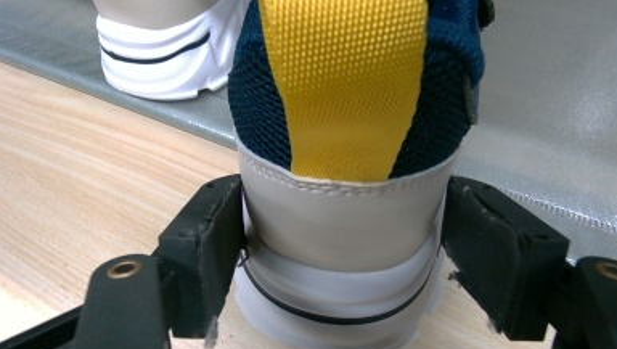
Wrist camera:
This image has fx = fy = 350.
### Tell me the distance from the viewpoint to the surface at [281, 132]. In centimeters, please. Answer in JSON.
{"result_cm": 7.0}

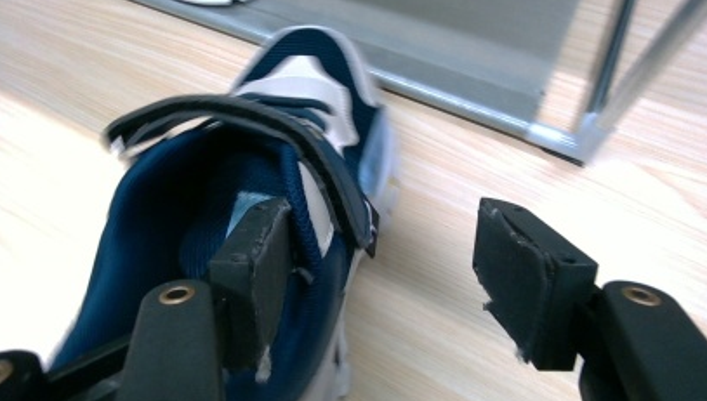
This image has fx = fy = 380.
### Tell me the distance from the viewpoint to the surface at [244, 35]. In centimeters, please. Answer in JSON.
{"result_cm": 25.7}

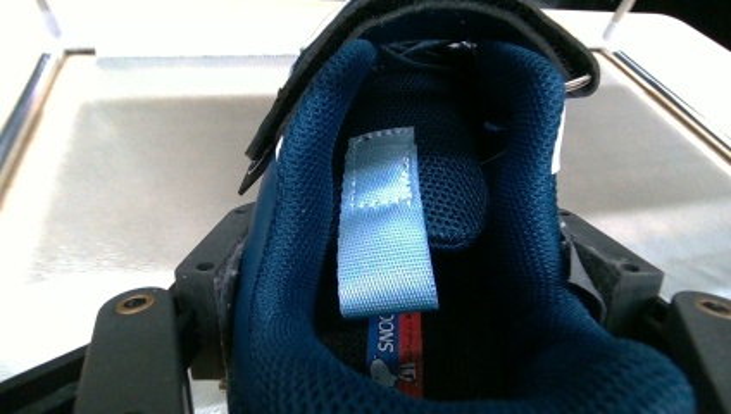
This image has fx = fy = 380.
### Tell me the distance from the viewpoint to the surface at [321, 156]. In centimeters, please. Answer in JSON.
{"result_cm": 7.1}

